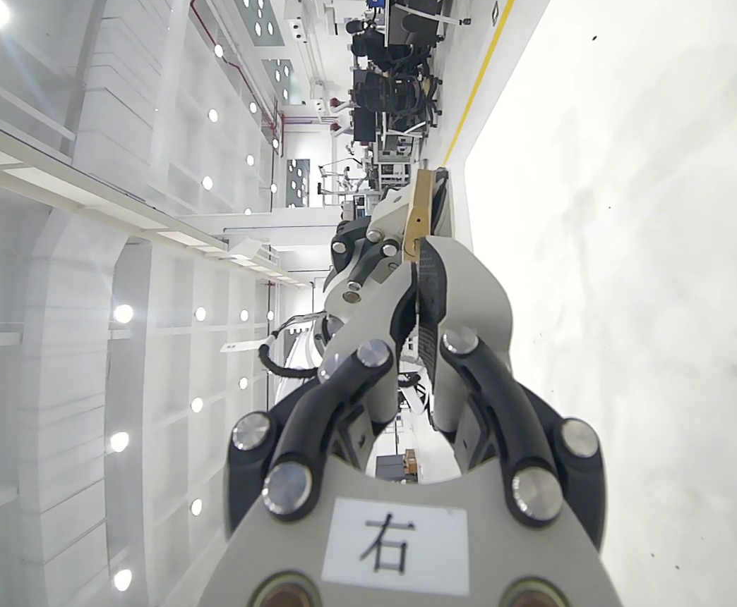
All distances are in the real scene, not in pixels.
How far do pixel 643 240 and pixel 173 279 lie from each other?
5554 mm

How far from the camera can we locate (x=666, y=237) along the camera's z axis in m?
0.200

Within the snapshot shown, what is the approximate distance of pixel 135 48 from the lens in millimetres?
3756

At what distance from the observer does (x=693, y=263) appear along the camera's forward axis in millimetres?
182

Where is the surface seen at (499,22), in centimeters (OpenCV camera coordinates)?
(90.4, -194.4, 198.7)

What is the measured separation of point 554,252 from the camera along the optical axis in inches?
13.57

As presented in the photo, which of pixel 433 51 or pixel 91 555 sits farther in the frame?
pixel 433 51

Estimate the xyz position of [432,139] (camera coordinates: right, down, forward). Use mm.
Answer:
(980, -2442, 4703)

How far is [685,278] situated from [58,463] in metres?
4.656

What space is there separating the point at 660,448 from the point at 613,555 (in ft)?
0.500

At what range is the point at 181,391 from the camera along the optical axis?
5113 millimetres

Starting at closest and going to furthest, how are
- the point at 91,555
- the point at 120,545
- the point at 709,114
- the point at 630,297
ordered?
the point at 709,114 < the point at 630,297 < the point at 91,555 < the point at 120,545

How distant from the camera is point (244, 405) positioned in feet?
22.064

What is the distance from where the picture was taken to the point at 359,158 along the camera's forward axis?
21.988 ft

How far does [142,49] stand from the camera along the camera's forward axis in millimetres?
3854

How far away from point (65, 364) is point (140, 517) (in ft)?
6.615

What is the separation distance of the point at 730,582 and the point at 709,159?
0.257 meters

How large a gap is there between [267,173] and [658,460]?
773.0cm

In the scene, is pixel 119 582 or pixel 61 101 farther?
pixel 119 582

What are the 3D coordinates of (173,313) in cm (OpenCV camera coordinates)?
(-271.4, 13.1, 495.7)

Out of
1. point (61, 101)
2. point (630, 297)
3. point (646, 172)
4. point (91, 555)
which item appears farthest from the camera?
point (91, 555)

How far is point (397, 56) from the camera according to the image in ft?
14.362
